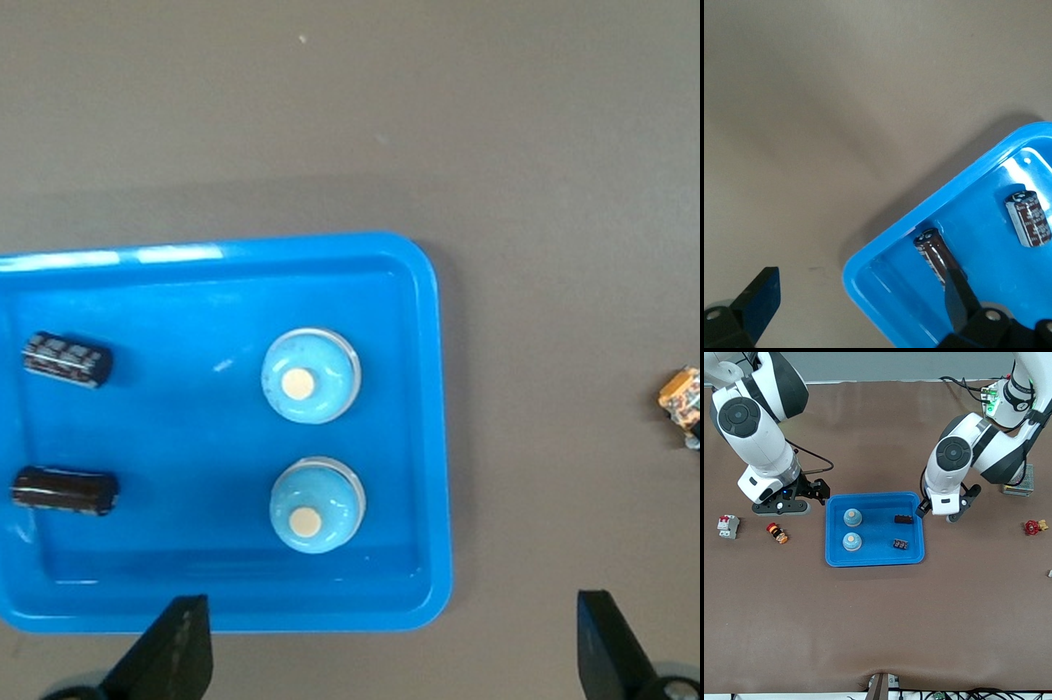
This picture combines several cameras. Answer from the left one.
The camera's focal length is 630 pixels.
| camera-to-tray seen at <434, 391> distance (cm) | 39.4 |
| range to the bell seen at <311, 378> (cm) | 38.5 |
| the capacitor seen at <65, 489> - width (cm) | 2.6 |
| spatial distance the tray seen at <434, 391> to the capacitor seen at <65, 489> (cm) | 26.4 |
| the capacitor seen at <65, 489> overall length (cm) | 6.8 |
